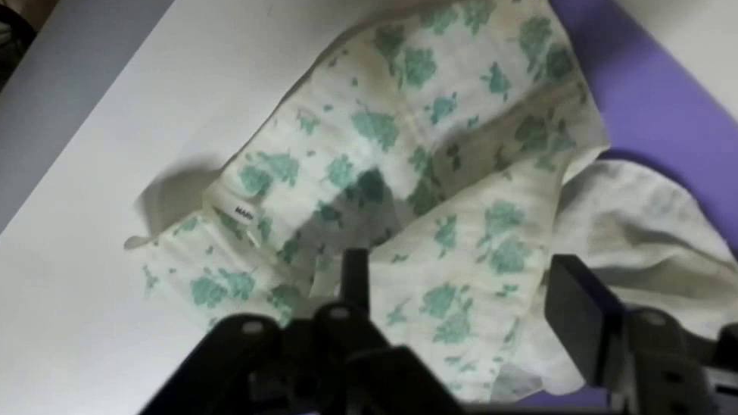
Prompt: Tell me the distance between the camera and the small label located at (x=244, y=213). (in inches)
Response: 9.3 inches, roughly.

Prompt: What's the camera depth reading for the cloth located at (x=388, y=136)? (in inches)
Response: About 8.1 inches.

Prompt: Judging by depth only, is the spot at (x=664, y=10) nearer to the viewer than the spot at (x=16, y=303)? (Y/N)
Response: Y

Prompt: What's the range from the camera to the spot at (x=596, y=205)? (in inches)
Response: The depth is 8.4 inches.

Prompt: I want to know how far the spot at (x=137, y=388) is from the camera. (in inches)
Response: It's roughly 11.8 inches from the lens.

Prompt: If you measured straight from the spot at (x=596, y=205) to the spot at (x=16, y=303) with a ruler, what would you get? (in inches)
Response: My estimate is 10.9 inches.

